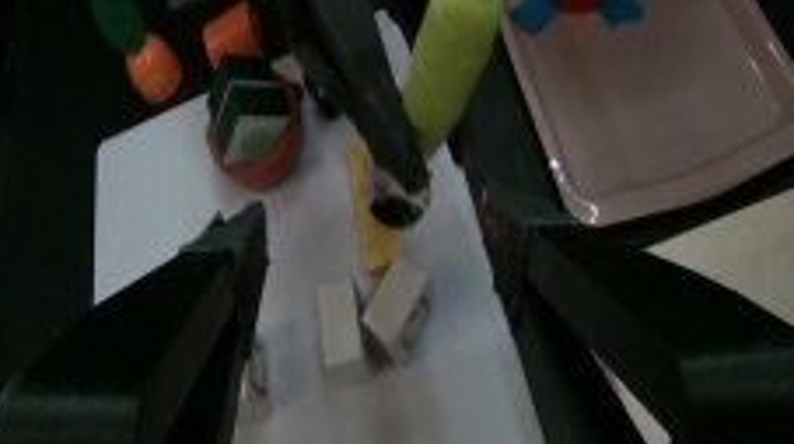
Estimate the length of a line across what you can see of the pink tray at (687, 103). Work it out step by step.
True size ≈ 14.8 cm
Edge pixels: (541, 128), (754, 0)
Apparent size = √((754 - 541)² + (128 - 0)²) = 249 px
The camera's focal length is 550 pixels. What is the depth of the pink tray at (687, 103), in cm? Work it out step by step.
Distance from the camera = focal length · true size / apparent size = 550 · 14.8 / 249 = 32.7 cm
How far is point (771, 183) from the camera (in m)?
0.31
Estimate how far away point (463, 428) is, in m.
0.30
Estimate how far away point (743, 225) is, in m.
0.30
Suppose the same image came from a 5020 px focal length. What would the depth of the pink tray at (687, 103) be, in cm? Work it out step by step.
Distance from the camera = focal length · true size / apparent size = 5020 · 14.8 / 249 = 298.4 cm
